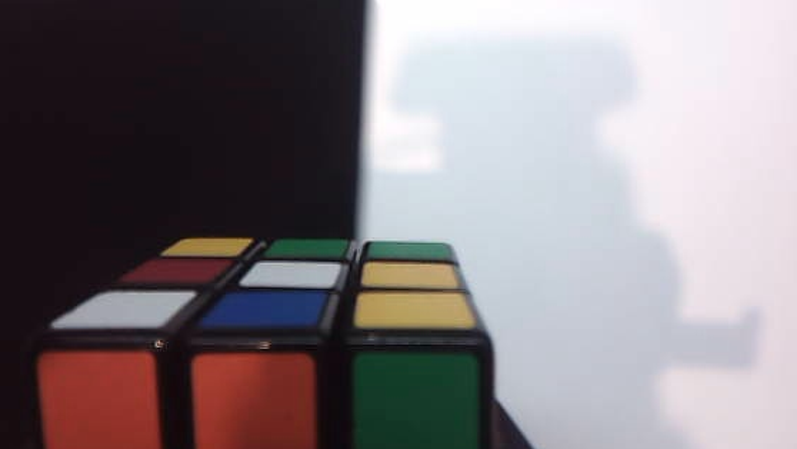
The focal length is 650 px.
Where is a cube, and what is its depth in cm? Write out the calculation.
Location: (106, 362)
Opposite edges: (37, 384), (176, 384)
Apparent span = 176 - 37 = 139 px
Physical span: about 1.7 cm
Depth = focal length * physical span / apparent span = 650 * 1.7 / 139 = 7.9 cm
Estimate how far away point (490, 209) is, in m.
0.242
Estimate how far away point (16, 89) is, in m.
0.274
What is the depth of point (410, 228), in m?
0.247
